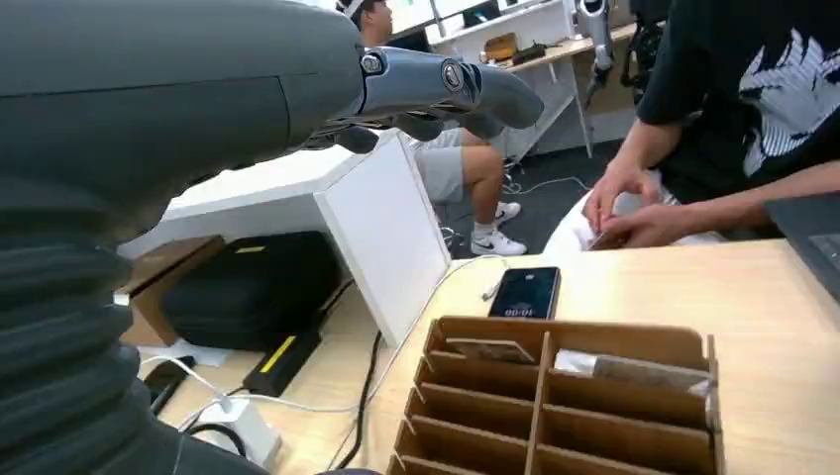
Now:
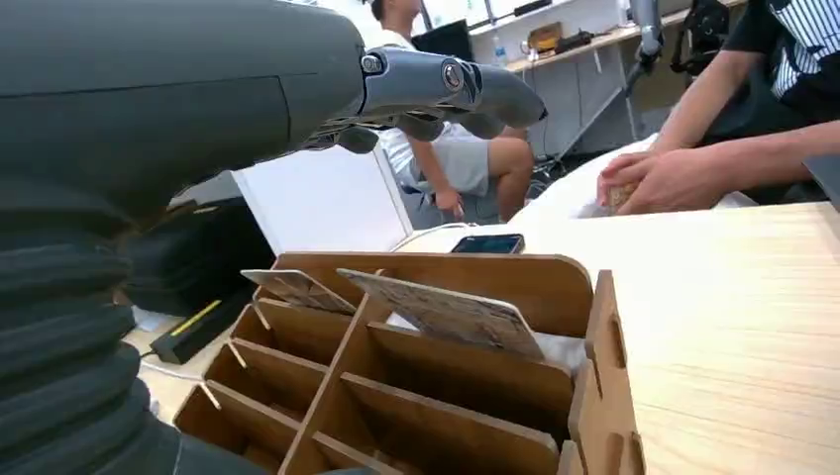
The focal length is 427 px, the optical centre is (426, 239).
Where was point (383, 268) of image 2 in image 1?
[548, 331]
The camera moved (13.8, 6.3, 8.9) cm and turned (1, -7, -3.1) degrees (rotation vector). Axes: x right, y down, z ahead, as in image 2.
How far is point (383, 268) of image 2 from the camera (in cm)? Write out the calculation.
In image 1: (548, 331)
Lens distortion: small
Corrected for the turn = (548, 331) rotated by (-1, 7, 3.1) degrees = (602, 351)
Shift in x = 602 - 383 = 219 px
Pixels from centre = 602 - 426 = 176 px
Depth = (focal length * move right - pixels from centre * move ahead) / shift = (427 * 13.8 - 176 * 8.9) / 219 = (5892.6 - 1566.4) / 219 = 4326.2 / 219 = 19.8 cm
